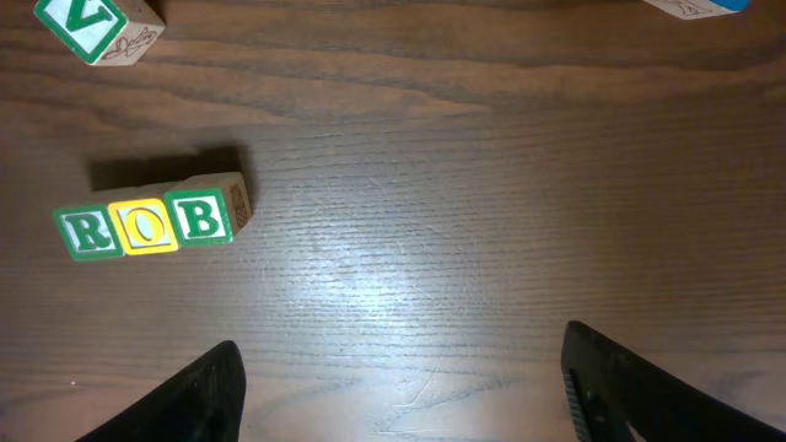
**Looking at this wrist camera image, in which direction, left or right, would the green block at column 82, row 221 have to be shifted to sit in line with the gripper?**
right

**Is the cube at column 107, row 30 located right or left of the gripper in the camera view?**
left

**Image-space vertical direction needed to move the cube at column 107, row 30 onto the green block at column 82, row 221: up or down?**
down

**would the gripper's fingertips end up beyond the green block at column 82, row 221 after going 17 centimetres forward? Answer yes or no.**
yes

